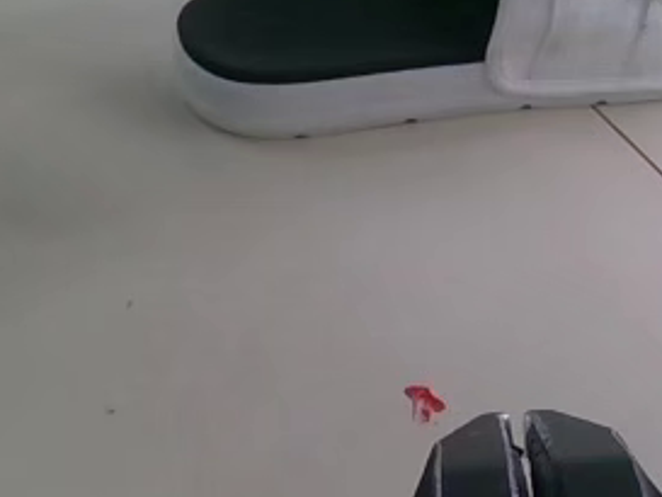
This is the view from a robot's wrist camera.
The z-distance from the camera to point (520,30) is 35.0 centimeters.
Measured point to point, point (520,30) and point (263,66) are 9.3 centimeters apart.
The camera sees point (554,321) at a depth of 29.4 centimeters.
